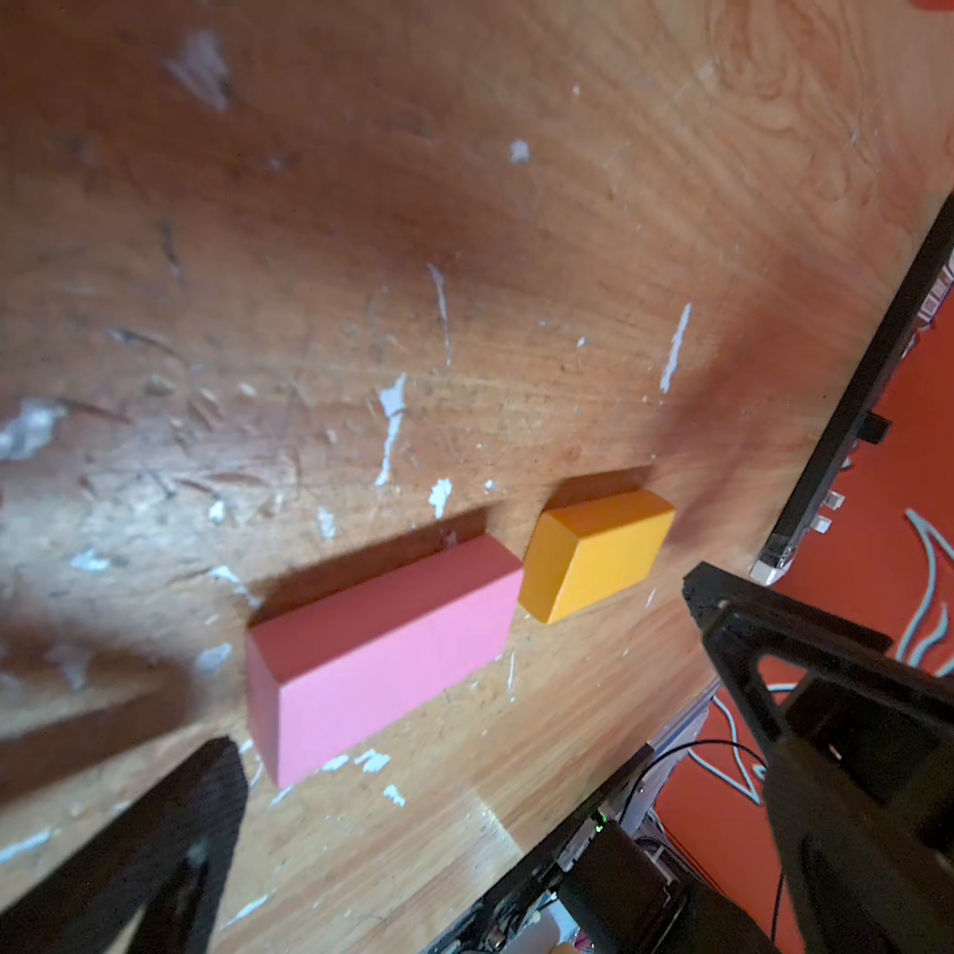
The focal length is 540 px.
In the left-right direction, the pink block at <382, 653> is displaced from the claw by 2.3 cm to the left.
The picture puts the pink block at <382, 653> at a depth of 10.3 cm.
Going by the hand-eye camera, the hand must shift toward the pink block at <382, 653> up.
